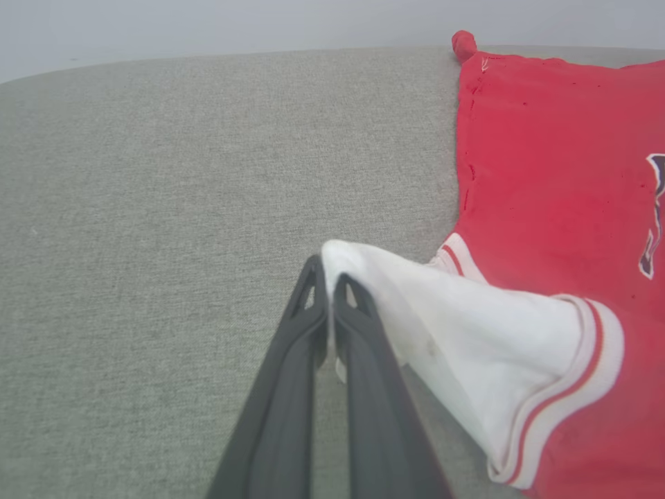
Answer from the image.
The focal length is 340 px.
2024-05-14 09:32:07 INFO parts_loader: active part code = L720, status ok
Input: Say the depth of the pale wall at (181,27). [centimeters]
Output: 49.8
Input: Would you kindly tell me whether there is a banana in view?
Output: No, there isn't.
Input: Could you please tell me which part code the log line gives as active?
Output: L720
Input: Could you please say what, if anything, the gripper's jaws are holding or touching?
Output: White fabric
Input: need distance the pale wall at (181,27) to the point at (138,95)
[centimeters]
Output: 28.7
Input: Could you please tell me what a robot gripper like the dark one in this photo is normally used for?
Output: It is normally used for grasping and moving objects.
Input: In three-dimensional space, how far apart are the point at (222,125) and the point at (254,105)? [centimeters]
Output: 3.6
Input: Tell me the distance from the camera to the point at (67,294). [centimeters]
Output: 17.5
